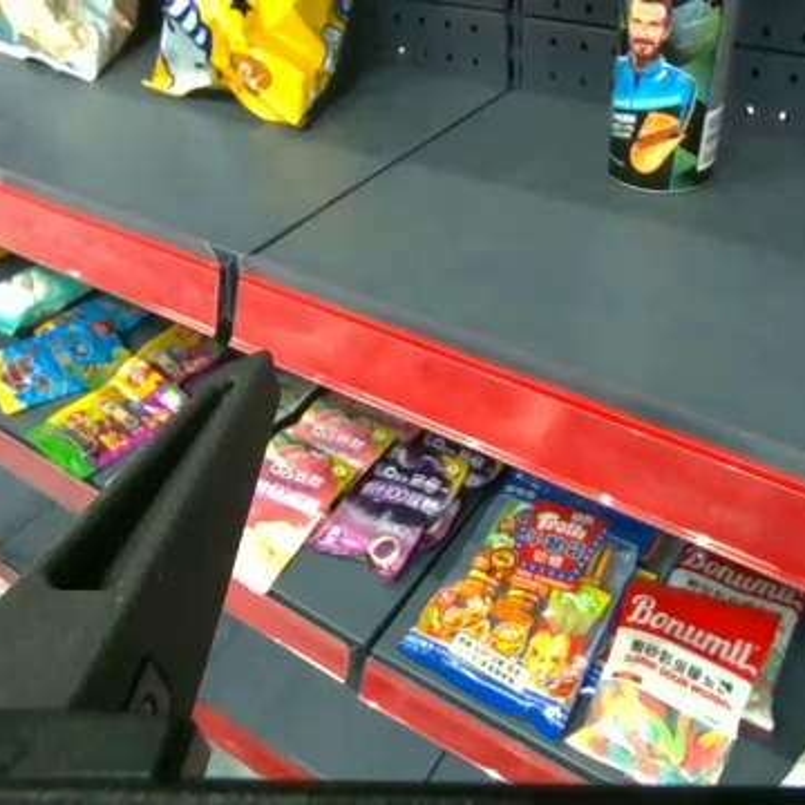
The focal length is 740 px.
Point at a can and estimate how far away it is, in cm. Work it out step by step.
Pixel: (674, 32)
Edges: (612, 89), (724, 98)
Size in the image = √((724 - 612)² + (98 - 89)²) = 112 px
Physical size ≈ 6.0 cm
Depth = focal length · physical size / size in the image = 740 · 6.0 / 112 = 39.6 cm
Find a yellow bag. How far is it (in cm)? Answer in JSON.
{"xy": [247, 45], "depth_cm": 49.8}
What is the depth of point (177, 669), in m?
0.087
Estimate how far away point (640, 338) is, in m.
0.326
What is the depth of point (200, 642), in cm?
9.4
